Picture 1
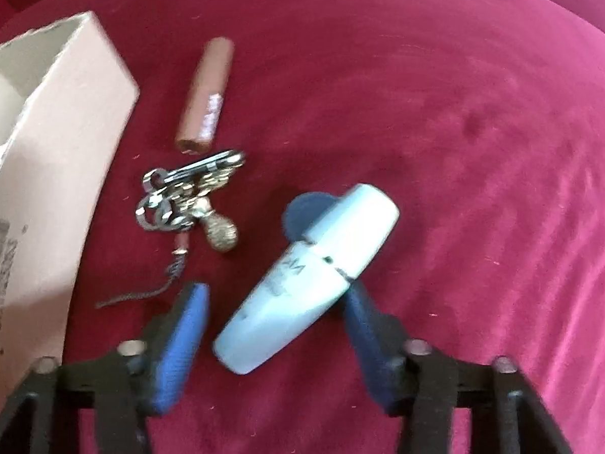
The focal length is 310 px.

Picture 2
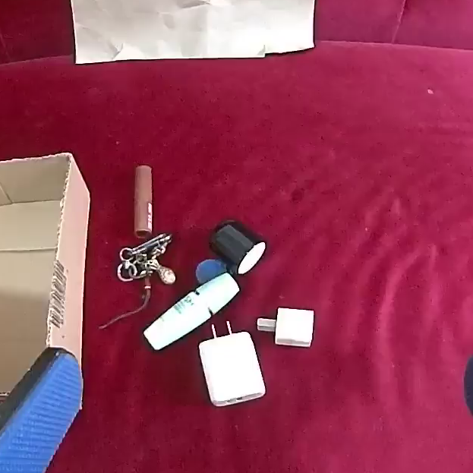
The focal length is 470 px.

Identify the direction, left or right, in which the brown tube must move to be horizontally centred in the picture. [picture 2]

right

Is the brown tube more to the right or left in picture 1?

left

